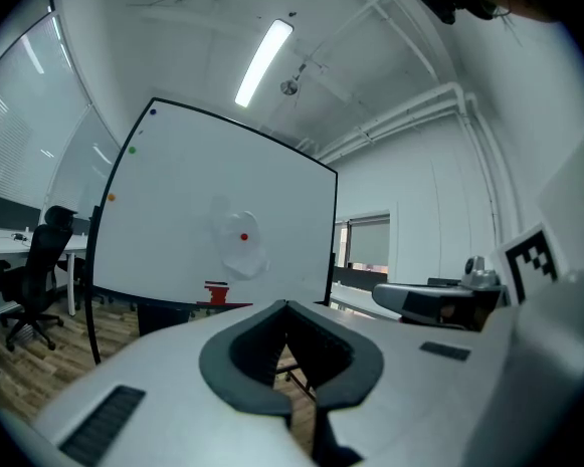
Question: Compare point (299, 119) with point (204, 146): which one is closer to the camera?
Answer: point (204, 146)

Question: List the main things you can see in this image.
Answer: A whiteboard with magnets, a black office chair, desks, a ceiling light, pipes, a black-and-white marker and a dark gripper are in view.

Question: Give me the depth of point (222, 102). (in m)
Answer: 2.05 meters

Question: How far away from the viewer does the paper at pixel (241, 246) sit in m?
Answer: 0.65 meters

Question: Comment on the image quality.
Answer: Slightly soft, with strong fisheye distortion and dark corners.

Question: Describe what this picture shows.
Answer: A wide-angle view past a robot gripper shows an office-like room with a large whiteboard, a wooden-look floor and exposed pipes along the ceiling.

